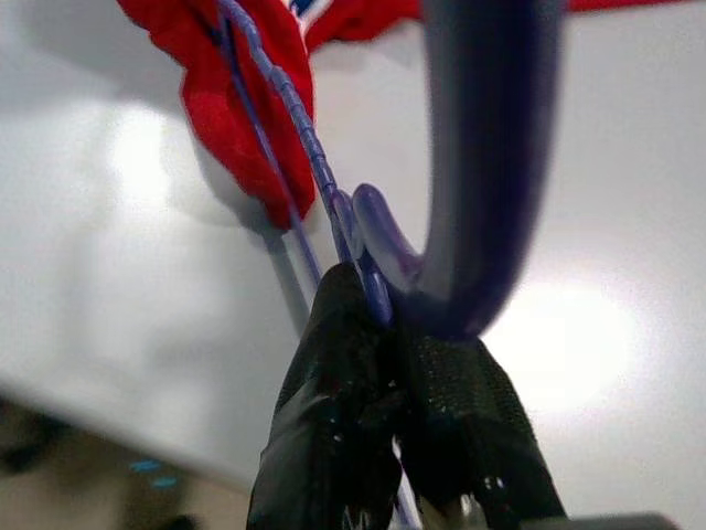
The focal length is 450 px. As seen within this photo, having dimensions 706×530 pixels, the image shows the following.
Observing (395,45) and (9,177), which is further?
(395,45)

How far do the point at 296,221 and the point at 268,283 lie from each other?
30 mm

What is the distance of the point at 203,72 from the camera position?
19.7 centimetres

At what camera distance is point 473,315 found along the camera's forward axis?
6.5 cm

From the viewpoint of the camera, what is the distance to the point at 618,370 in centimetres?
20.5

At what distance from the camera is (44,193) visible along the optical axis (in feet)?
0.570

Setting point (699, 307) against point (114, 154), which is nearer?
point (114, 154)

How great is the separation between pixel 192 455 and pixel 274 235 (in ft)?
0.291

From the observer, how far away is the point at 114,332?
0.161 metres

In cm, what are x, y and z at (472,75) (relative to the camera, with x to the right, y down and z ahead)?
(1.3, -2.1, 4.9)

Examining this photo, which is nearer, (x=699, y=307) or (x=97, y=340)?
(x=97, y=340)

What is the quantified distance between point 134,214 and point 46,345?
2.25 inches

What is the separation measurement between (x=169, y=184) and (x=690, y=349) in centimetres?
26.0

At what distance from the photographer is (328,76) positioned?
0.747 feet

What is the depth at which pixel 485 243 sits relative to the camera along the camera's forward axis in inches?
2.42

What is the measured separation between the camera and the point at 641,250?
0.781 feet

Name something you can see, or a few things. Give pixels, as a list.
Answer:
- thin purple wire hanger [485, 166]

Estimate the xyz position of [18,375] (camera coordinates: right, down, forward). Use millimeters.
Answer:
(-114, 40, 150)
